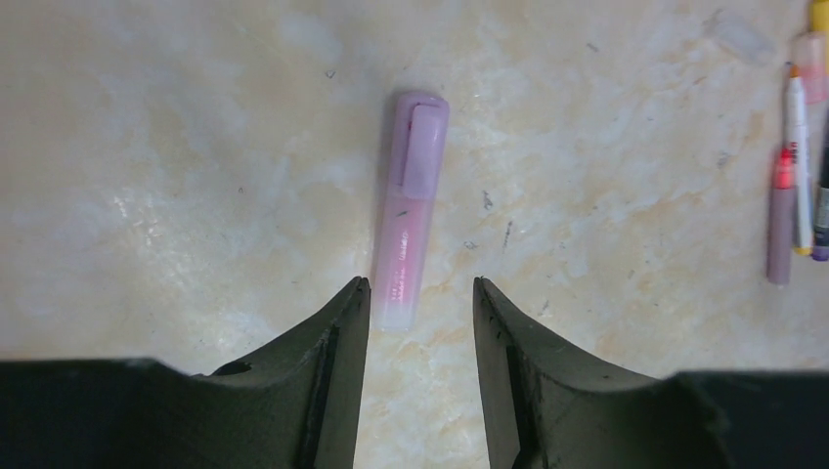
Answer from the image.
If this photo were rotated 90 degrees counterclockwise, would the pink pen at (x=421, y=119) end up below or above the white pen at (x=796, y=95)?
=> below
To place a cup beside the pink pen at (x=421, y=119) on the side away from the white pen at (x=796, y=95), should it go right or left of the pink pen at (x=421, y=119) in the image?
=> left
